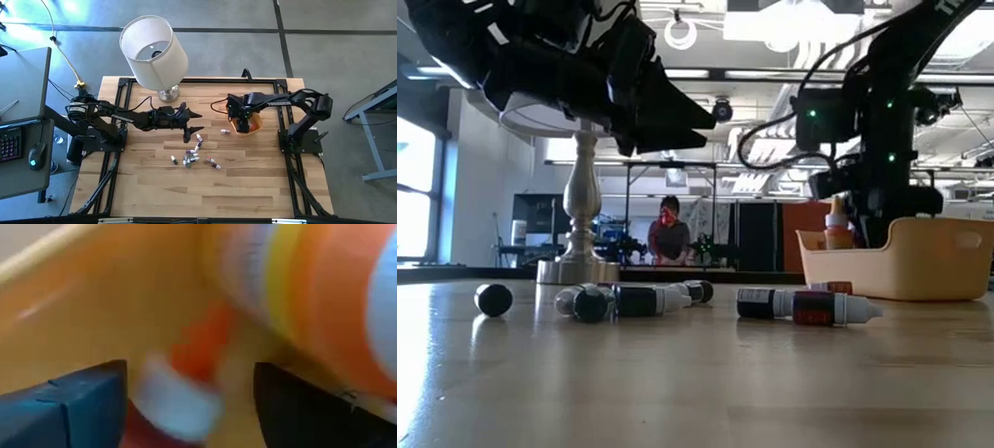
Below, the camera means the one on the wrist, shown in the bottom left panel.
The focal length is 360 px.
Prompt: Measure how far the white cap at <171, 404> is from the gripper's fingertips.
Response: 12 mm

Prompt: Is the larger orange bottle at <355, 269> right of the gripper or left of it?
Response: Right

